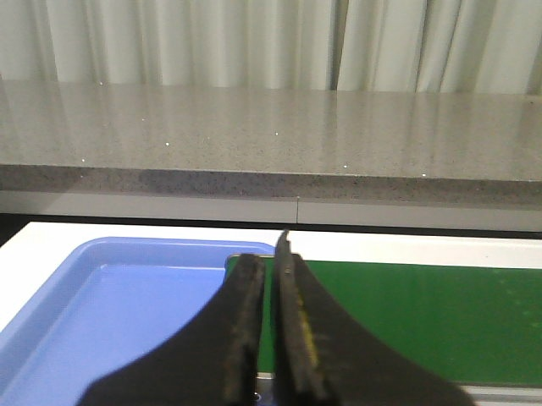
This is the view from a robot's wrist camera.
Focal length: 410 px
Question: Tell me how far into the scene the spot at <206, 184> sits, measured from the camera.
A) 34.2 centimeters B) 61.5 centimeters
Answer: B

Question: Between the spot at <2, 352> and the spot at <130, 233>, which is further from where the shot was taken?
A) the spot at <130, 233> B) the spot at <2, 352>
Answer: A

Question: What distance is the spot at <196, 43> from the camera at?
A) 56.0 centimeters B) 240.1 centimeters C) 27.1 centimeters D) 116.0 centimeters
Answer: D

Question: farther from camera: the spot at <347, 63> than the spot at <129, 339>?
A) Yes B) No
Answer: A

